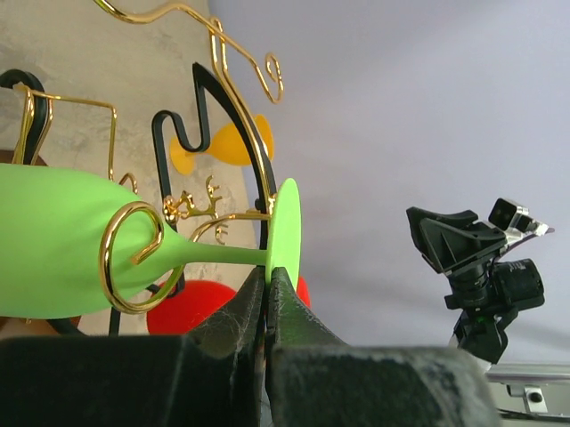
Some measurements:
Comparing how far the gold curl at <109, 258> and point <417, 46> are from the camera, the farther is point <417, 46>.
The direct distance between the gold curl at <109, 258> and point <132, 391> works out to 13.6 centimeters.
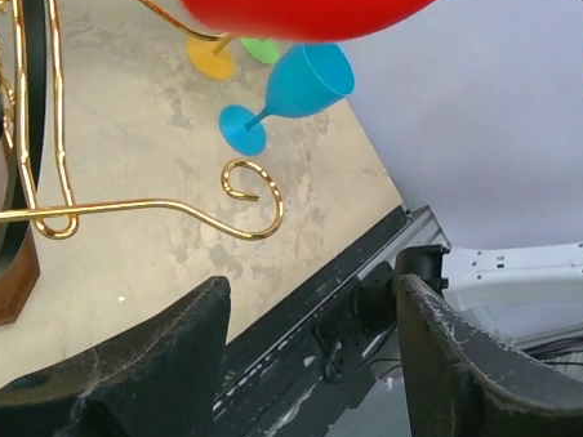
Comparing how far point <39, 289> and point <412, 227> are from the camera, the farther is point <412, 227>.
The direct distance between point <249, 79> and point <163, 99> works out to 15.7 centimeters.
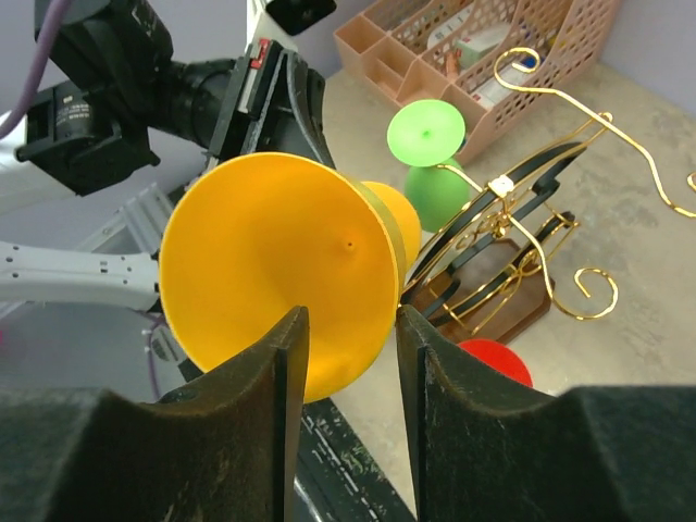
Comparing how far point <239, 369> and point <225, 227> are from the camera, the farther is point <225, 227>.
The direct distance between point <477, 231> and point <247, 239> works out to 29.4 centimeters.
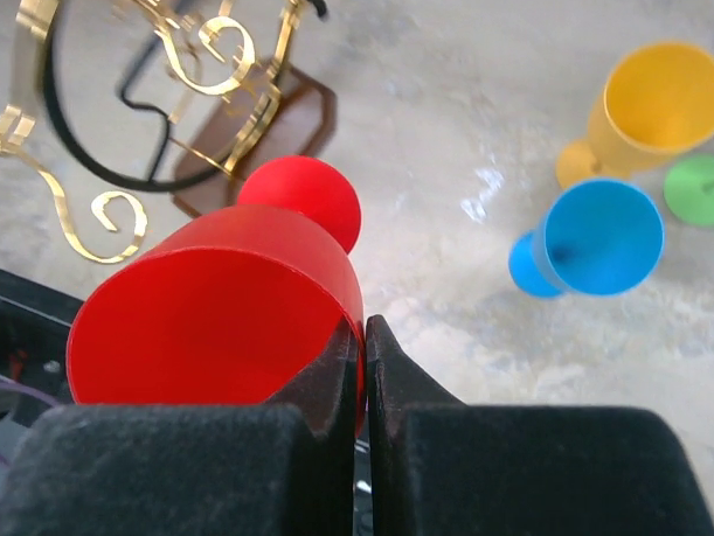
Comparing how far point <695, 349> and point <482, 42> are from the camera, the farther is point <482, 42>.
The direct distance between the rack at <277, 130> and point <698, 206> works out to 46.0 centimeters.
